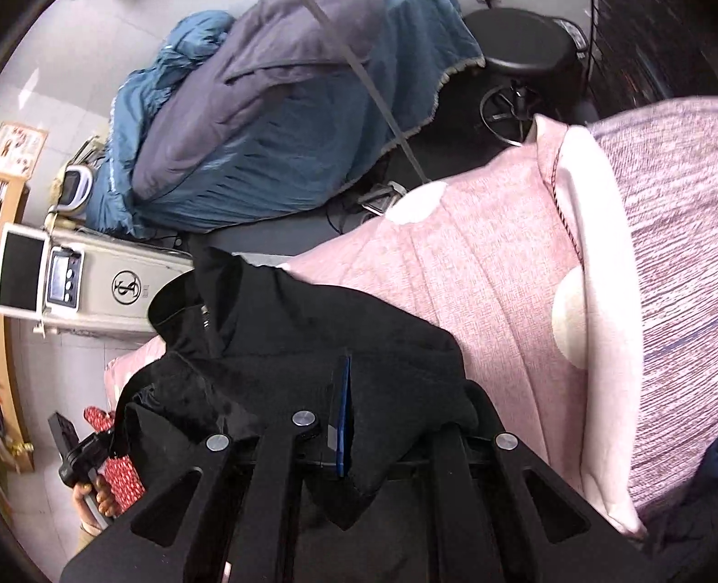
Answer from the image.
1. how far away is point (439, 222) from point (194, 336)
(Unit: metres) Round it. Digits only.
0.31
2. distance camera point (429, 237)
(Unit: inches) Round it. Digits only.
8
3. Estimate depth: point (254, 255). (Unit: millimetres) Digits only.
1231
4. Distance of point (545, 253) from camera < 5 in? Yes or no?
no
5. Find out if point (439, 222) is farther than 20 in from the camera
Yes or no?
no
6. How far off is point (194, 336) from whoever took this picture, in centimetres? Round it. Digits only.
30
